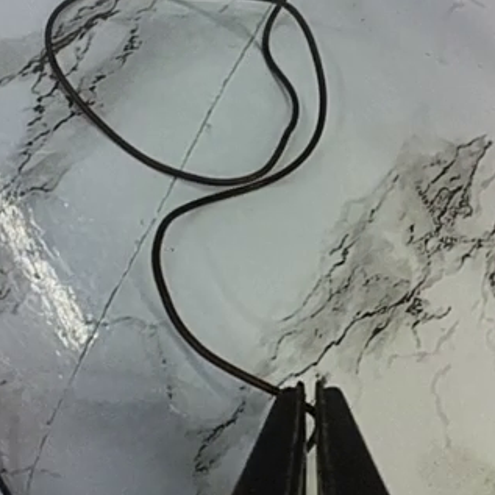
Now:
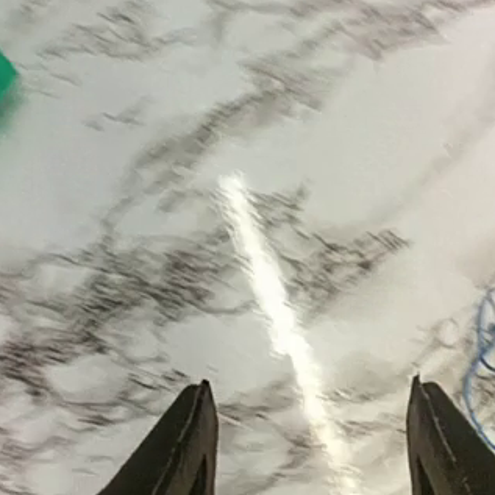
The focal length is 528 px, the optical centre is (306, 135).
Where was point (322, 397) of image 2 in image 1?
out of view
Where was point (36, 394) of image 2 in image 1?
out of view
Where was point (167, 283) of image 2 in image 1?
out of view
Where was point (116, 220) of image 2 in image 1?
out of view
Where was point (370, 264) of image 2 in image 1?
out of view
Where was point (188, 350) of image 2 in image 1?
out of view
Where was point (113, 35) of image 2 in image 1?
out of view
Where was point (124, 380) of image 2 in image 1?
out of view
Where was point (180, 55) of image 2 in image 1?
out of view
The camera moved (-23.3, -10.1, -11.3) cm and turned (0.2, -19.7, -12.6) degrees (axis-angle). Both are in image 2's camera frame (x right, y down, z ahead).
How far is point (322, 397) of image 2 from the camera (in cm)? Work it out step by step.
In image 1: out of view, so can't triangulate
Depth by eye ≈ 21.6 cm
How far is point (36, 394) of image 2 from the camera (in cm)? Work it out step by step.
In image 1: out of view, so can't triangulate
Depth by eye ≈ 19.9 cm
